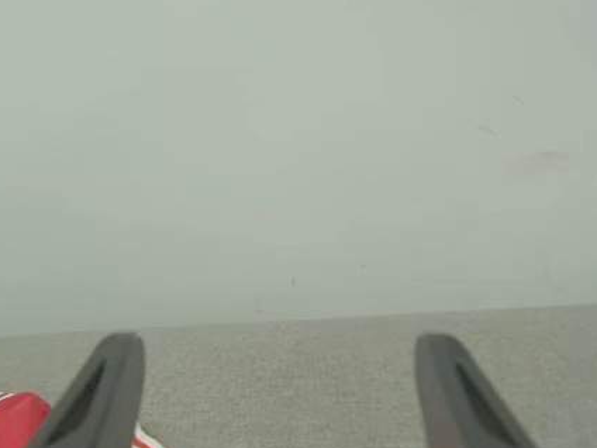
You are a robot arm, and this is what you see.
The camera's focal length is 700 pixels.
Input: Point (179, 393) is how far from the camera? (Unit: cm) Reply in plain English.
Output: From the viewpoint of this photo, point (179, 393) is 39.7 cm away.
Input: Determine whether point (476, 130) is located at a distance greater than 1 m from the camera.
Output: no
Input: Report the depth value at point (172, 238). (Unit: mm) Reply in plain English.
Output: The range from the camera to point (172, 238) is 664 mm.
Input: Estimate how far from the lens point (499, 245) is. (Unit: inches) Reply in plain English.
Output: Point (499, 245) sits 25.2 in from the camera.
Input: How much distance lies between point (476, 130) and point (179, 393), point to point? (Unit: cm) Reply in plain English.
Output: Point (476, 130) and point (179, 393) are 35.7 cm apart.
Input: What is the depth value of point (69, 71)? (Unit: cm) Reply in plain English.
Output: The camera is separated from point (69, 71) by 62.7 cm.
